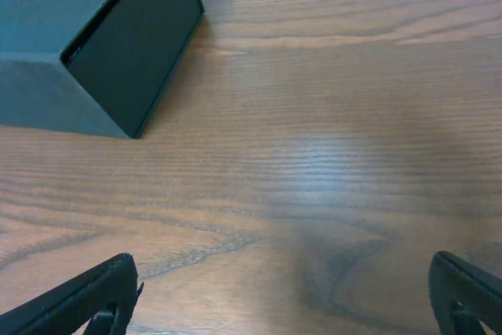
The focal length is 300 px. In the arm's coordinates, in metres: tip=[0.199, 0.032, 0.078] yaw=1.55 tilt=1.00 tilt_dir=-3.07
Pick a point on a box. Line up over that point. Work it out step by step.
Box: pixel (81, 55)
Going straight down, the gripper lands at: (300, 311)
Offset right in the image ≈ -0.132 m
Offset up in the image ≈ 0.142 m
Image right, in the arm's axes = (cos(yaw), sin(yaw)) = (cos(1.55), sin(1.55)) = (0.021, 1.000)
Image up, in the arm's axes = (-sin(yaw), cos(yaw)) = (-1.000, 0.021)
Move = offset right * image right + offset up * image up = -0.132 * (0.021, 1.000) + 0.142 * (-1.000, 0.021) = (-0.145, -0.129) m
Target = tip + move = (0.199, 0.032) + (-0.145, -0.129) = (0.054, -0.097) m
Length of the move = sqrt((-0.145)^2 + (-0.129)^2) = 0.194 m
Lined up already (within 0.02 m)? 0.194 >= 0.02, so no
